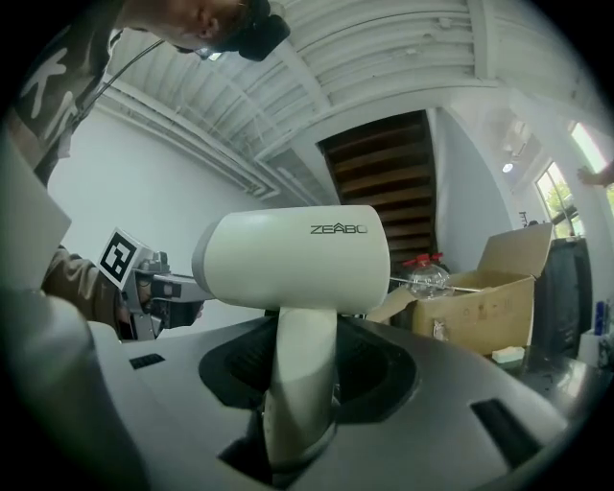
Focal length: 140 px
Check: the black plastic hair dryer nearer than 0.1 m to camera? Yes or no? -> Can't see any black plastic hair dryer
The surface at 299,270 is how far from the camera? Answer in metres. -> Approx. 0.07 m
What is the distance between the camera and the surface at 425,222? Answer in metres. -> Approx. 1.80 m
